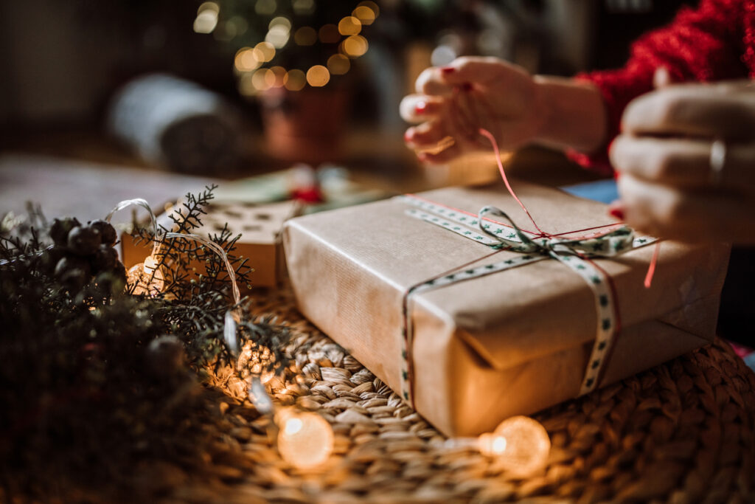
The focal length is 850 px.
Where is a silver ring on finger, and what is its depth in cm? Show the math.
Position in the image: (717, 161)
Endpoints: (715, 185), (719, 138)
Span in pixels = sqrt((719 - 715)^2 + (185 - 138)^2) = 47 px
True span: about 2.1 cm
Distance from the camera = focal length * true span / span in pixels = 850 * 2.1 / 47 = 38.0 cm
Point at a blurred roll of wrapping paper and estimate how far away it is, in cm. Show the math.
Position in the image: (177, 125)
Endpoints: (112, 100), (240, 149)
Span in pixels = sqrt((240 - 112)^2 + (149 - 100)^2) = 137 px
True span: about 21.4 cm
Distance from the camera = focal length * true span / span in pixels = 850 * 21.4 / 137 = 132.8 cm
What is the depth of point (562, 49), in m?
1.273
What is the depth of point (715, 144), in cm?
37.8
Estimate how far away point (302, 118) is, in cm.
137.8
